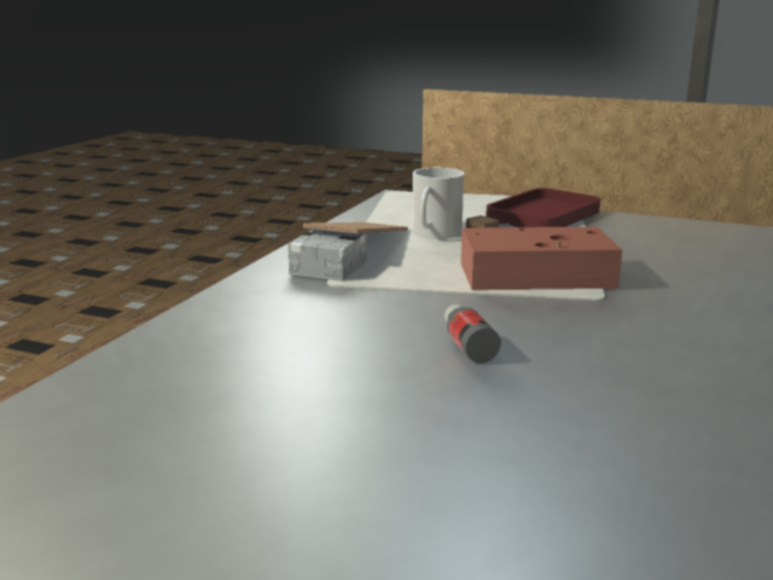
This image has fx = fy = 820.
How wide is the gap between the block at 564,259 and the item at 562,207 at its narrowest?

17.4 cm

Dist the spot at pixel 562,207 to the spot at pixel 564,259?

45.8 cm

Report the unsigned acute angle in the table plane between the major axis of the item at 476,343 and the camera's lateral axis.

75°

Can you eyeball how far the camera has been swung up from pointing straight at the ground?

70°

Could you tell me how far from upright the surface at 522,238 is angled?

90°

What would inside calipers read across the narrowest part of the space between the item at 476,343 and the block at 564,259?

14.1 cm

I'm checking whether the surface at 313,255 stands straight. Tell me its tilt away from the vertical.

0°

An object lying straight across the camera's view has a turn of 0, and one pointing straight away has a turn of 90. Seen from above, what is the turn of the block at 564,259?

3°

